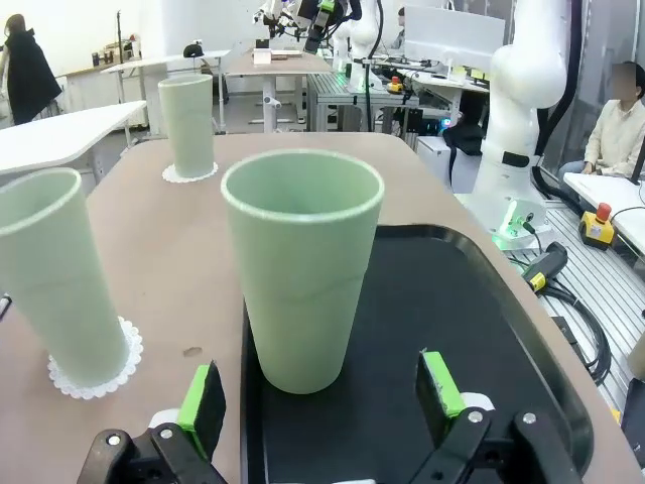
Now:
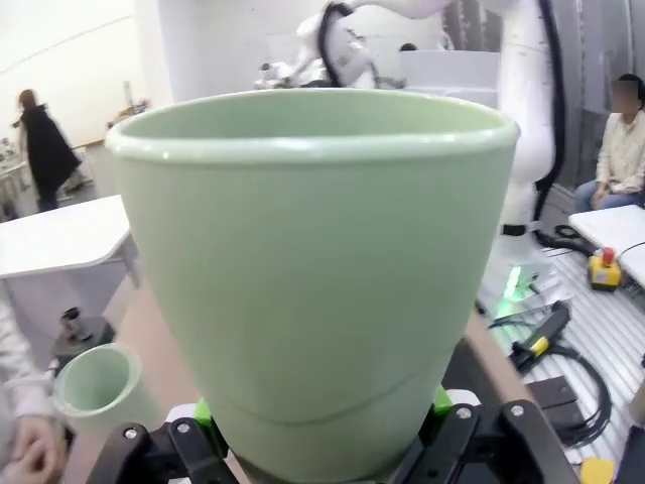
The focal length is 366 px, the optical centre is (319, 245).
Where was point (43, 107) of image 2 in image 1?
[31, 32]
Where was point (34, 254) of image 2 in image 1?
[1, 158]
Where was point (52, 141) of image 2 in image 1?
[35, 67]
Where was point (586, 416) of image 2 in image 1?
[586, 361]
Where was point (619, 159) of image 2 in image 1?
[610, 144]
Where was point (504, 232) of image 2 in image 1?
[503, 161]
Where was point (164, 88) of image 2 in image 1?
[156, 22]
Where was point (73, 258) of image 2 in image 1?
[39, 158]
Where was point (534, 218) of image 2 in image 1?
[536, 153]
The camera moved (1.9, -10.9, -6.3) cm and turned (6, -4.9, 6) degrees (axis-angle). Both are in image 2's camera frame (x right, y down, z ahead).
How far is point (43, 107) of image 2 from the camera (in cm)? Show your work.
Same point in image 1: (31, 32)
Lens distortion: too large to triangulate
Depth ~ 268.3 cm
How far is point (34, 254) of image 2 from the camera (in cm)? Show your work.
Same point in image 1: (1, 158)
Lens distortion: too large to triangulate
Depth ~ 93.4 cm
